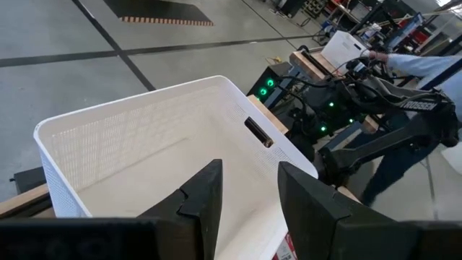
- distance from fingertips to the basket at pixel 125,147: 36.5 centimeters
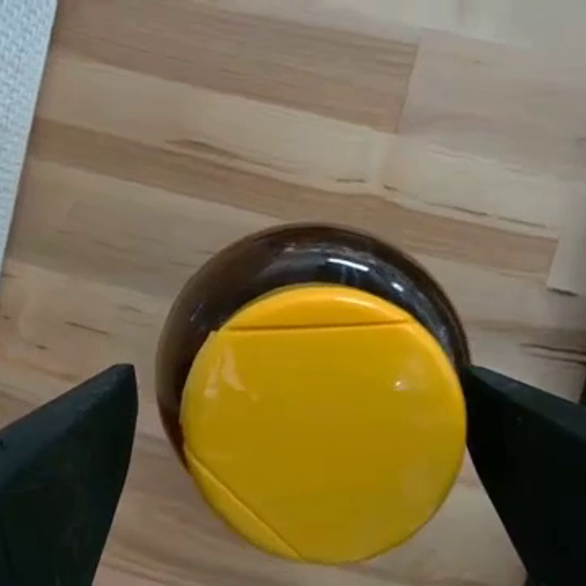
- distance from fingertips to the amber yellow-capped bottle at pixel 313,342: 2.7 centimeters
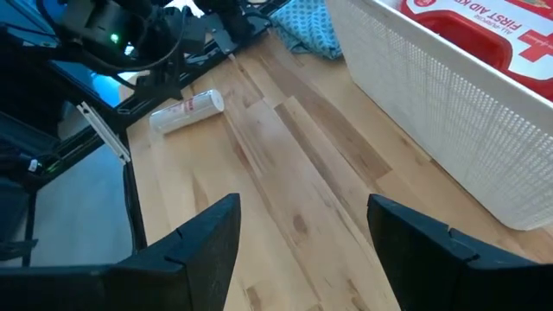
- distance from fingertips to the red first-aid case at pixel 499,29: 37.7 centimeters
